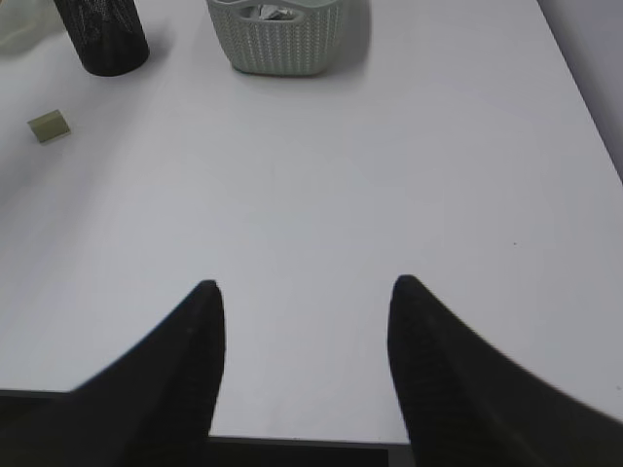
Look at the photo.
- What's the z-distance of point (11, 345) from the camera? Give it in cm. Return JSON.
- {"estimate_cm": 34.2}
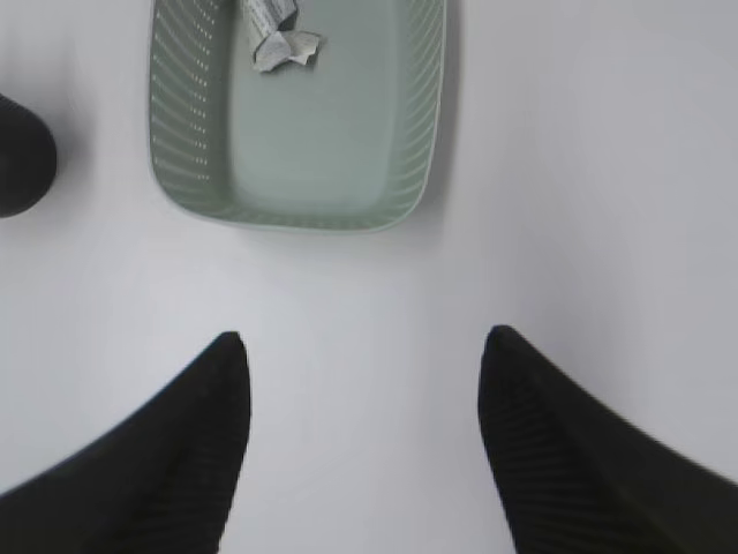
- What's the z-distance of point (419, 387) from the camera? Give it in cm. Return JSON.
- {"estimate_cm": 37.5}
